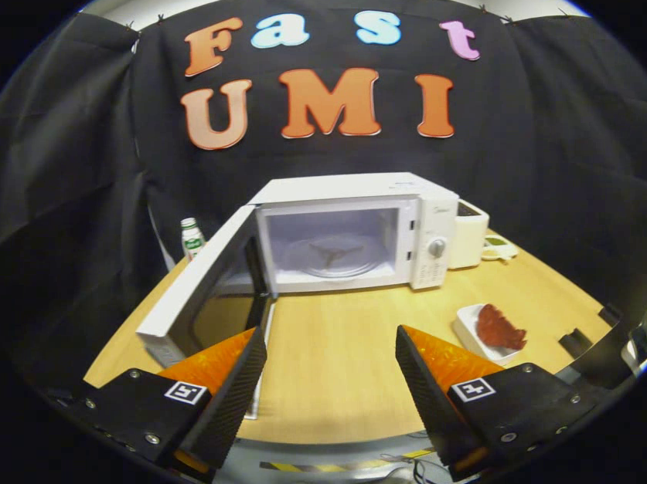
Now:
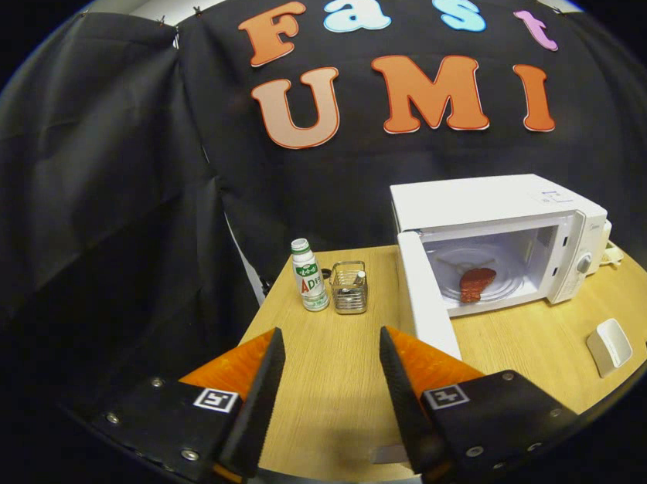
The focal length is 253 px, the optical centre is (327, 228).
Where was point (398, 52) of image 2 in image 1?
[305, 66]
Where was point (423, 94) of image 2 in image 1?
[320, 103]
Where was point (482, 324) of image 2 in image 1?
[337, 302]
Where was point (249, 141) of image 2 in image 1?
[175, 141]
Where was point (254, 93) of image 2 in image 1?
[183, 100]
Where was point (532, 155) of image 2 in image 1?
[429, 159]
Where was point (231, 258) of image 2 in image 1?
[150, 245]
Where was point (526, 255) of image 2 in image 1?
[385, 241]
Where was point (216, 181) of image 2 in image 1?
[143, 175]
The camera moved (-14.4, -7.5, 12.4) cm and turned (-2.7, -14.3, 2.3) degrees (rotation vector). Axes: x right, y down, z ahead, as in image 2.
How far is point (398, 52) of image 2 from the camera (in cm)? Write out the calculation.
In image 1: (305, 66)
Lens distortion: too large to triangulate
Depth by eye ≈ 58.8 cm
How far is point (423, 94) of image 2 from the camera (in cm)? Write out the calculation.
In image 1: (320, 103)
Lens distortion: too large to triangulate
Depth by eye ≈ 64.7 cm
